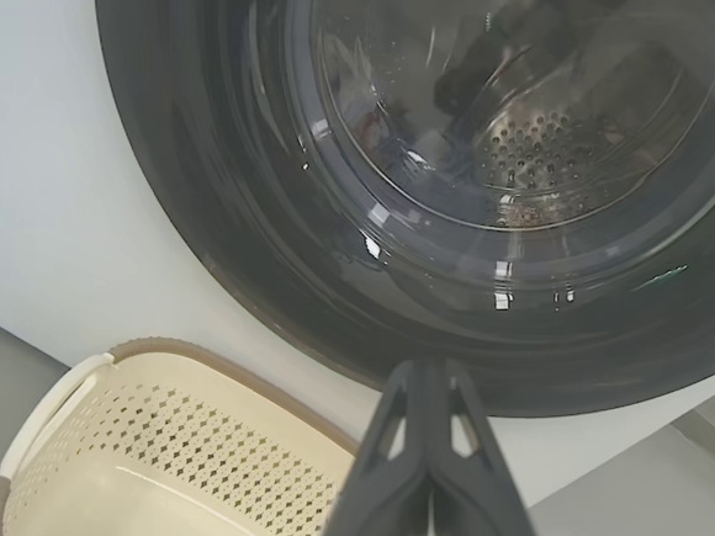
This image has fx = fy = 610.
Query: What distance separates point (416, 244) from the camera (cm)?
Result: It's about 41.7 centimeters away.
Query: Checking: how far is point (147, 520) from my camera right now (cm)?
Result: Approximately 52.6 centimeters.
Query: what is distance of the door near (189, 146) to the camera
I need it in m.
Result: 0.380 meters, roughly.
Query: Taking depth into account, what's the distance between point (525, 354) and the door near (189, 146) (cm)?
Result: They're about 26.1 centimeters apart.
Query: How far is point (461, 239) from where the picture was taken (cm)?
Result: Looks like 41.9 centimeters.
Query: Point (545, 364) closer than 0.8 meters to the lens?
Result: yes
